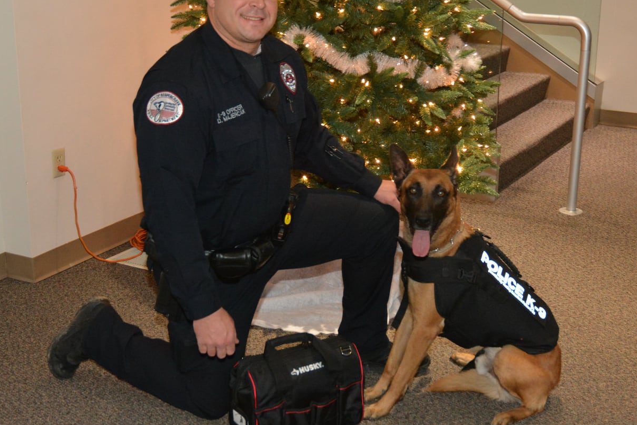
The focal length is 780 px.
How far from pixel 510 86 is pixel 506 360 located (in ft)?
13.5

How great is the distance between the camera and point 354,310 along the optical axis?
299 cm

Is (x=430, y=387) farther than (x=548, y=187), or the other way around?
(x=548, y=187)

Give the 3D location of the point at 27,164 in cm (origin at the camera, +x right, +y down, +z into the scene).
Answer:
(-137, -22, 364)

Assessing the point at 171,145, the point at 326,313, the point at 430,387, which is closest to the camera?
the point at 171,145

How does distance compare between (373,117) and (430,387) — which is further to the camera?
(373,117)

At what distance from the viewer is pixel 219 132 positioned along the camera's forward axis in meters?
2.42

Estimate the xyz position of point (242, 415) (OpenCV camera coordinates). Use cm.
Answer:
(-25, 65, 251)

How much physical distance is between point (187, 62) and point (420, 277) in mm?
1062

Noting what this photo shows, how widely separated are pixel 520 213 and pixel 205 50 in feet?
9.67

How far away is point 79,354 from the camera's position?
2849 millimetres

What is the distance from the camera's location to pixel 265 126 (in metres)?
2.53

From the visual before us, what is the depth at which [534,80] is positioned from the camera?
21.3 feet

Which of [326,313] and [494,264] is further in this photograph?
[326,313]

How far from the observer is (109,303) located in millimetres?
2843

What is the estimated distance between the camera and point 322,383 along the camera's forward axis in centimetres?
255

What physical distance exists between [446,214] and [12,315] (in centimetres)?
199

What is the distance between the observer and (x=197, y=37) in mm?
2555

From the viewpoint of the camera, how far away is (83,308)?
9.34ft

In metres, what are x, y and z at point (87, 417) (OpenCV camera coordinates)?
(-0.80, 0.71, 2.71)

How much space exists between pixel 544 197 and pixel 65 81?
3135mm

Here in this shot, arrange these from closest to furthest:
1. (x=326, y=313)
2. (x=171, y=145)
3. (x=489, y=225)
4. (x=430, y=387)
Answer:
(x=171, y=145) → (x=430, y=387) → (x=326, y=313) → (x=489, y=225)

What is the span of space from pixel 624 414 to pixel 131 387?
5.86 feet
